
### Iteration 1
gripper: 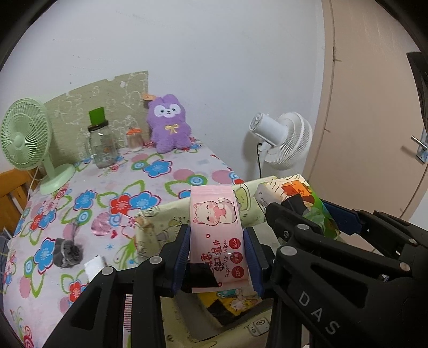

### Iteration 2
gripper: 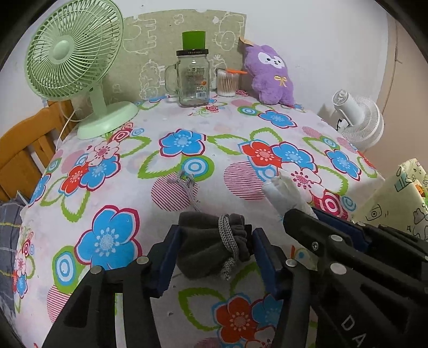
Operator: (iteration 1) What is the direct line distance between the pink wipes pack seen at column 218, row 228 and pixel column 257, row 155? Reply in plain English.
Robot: Estimated: 25.1 in.
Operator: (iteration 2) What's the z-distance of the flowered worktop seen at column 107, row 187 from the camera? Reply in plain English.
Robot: Roughly 7.2 in.

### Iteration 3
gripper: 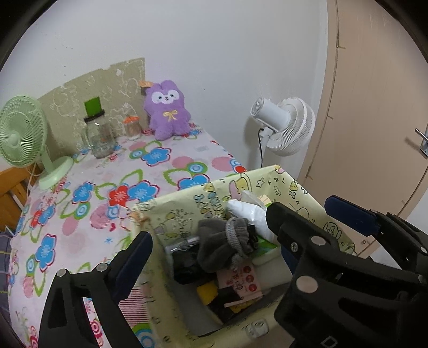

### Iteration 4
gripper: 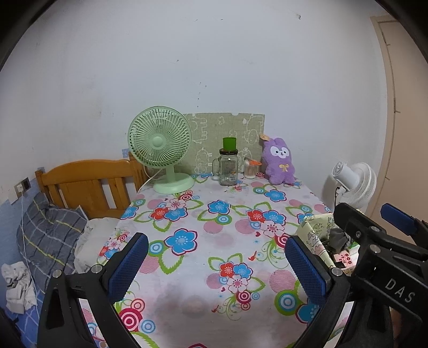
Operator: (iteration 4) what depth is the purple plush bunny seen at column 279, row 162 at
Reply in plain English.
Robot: The depth is 25.7 in.
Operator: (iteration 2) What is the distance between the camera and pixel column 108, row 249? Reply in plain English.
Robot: Somewhere near 5.0 in.
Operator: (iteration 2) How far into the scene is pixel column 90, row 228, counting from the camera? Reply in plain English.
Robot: I'd say 5.6 in.
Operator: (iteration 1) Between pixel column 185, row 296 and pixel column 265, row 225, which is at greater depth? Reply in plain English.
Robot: Pixel column 265, row 225 is the more distant one.
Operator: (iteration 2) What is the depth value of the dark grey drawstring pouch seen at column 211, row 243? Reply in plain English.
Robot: 4.2 in from the camera.
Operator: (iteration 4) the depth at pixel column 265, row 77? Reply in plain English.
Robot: Roughly 23.8 in from the viewpoint.
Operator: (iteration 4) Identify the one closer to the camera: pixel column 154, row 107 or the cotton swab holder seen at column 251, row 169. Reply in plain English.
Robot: Pixel column 154, row 107 is nearer the lens.
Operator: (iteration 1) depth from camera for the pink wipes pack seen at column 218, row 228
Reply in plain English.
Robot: The depth is 4.8 in.
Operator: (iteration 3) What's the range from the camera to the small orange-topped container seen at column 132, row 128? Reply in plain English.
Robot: Depth: 18.7 in.
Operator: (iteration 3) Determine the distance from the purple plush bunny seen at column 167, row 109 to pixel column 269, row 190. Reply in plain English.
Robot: Estimated: 15.8 in.
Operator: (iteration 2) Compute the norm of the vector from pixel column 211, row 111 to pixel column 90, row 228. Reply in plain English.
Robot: Around 12.3 in.
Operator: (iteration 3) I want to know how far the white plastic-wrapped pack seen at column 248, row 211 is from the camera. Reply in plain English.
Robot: It's roughly 6.5 in from the lens.
